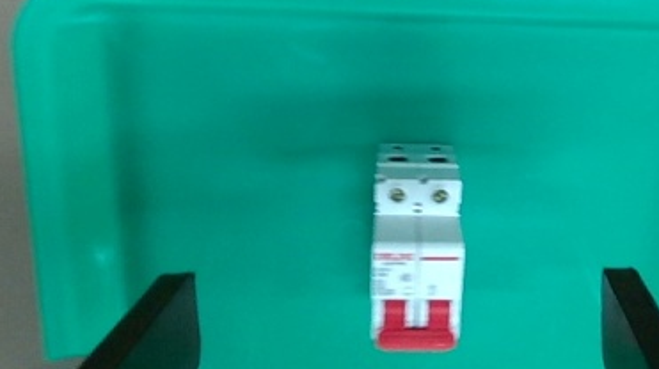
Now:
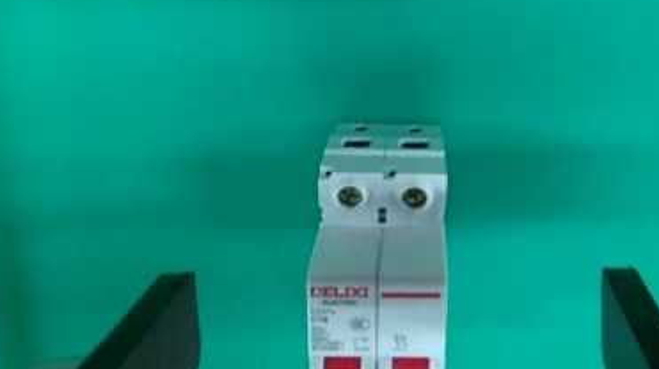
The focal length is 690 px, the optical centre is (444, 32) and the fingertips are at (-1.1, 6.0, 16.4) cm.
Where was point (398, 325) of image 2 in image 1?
[431, 278]
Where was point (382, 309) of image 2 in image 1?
[421, 268]
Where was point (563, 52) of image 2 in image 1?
[540, 93]
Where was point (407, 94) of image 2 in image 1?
[429, 123]
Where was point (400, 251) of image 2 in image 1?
[432, 230]
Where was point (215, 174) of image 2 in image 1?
[292, 177]
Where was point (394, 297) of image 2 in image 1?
[429, 260]
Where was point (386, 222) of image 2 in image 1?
[421, 212]
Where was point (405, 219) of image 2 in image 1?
[434, 209]
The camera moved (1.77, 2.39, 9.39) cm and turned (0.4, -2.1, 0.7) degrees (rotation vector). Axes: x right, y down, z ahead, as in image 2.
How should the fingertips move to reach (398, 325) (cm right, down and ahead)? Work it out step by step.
In image 1: (431, 278)
Lens distortion: small
Corrected for the turn = (431, 278) rotated by (-0.4, 2.1, -0.7) degrees = (459, 283)
Disparity in x = 459 - 398 = 61 px
Pixels from centre = 459 - 444 = 15 px
Depth = (focal length * move right - pixels from centre * move ahead) / disparity = (690 * 1.77 - 15 * 9.39) / 61 = (1221.3 - 140.85) / 61 = 1080.45 / 61 = 17.7 cm
Right of the camera = (x - centre x) * depth / focal length = (398 - 444) * 17.7 / 690 = -1.2 cm
Down from the camera = (y - centre y) * depth / focal length = (325 - 32) * 17.7 / 690 = 7.5 cm
Offset = (right, down, depth) - fingertips = (-1.2, 7.5, 17.7) - (-1.1, 6.0, 16.4) = (-0.1, 1.5, 1.3) cm
Would closing now pinch that exact spot? maybe
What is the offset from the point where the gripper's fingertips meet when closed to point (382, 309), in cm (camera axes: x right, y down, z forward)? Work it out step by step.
In image 1: (421, 268)
Lens distortion: small
Corrected for the turn = (421, 268) rotated by (-0.4, 2.1, -0.7) degrees = (449, 273)
Disparity in x = 449 - 382 = 67 px
Pixels from centre = 449 - 444 = 5 px
Depth = (focal length * move right - pixels from centre * move ahead) / disparity = (690 * 1.77 - 5 * 9.39) / 67 = (1221.3 - 46.95) / 67 = 1174.35 / 67 = 17.5 cm
Right of the camera = (x - centre x) * depth / focal length = (382 - 444) * 17.5 / 690 = -1.6 cm
Down from the camera = (y - centre y) * depth / focal length = (309 - 32) * 17.5 / 690 = 7.0 cm
Offset = (right, down, depth) - fingertips = (-1.6, 7.0, 17.5) - (-1.1, 6.0, 16.4) = (-0.5, 1.0, 1.1) cm
Would closing now pinch that exact spot? maybe
